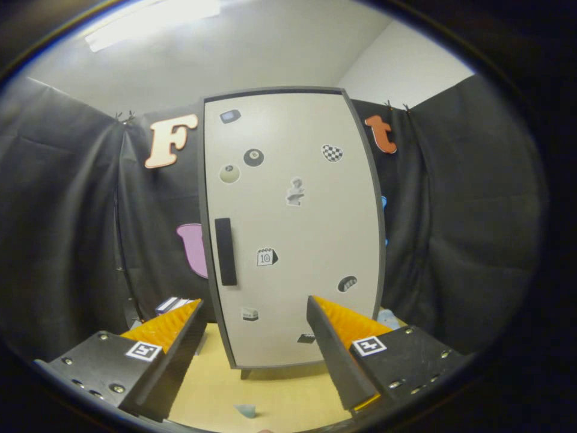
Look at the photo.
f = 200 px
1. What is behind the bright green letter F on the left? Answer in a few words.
The F is orange; dark curtain behind.
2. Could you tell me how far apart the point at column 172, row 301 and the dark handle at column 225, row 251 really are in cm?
46.0 centimeters
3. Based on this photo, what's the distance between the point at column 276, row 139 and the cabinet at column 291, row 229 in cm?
21.0 centimeters
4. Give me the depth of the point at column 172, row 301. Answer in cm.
56.4 centimeters
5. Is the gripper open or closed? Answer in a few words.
It is open.
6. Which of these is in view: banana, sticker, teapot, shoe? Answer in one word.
Sticker
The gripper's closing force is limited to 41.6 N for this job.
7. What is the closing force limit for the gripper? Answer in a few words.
41.6 N
